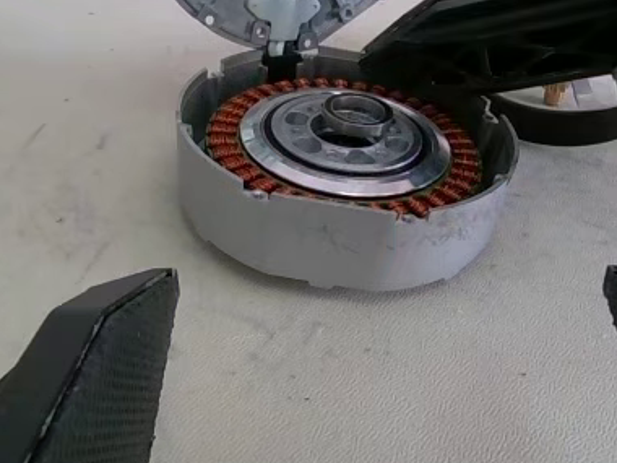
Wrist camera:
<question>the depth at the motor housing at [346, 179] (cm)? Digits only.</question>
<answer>16.6</answer>
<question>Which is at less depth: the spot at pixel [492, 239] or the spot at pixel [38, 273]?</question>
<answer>spot at pixel [38, 273]</answer>
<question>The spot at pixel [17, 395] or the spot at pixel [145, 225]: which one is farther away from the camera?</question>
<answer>spot at pixel [145, 225]</answer>
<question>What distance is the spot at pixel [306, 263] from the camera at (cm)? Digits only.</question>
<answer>16.1</answer>
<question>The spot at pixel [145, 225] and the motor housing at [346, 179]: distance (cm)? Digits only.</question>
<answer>5.9</answer>
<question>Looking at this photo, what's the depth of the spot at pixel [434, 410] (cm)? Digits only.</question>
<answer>14.2</answer>
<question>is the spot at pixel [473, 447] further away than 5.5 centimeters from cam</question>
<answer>yes</answer>
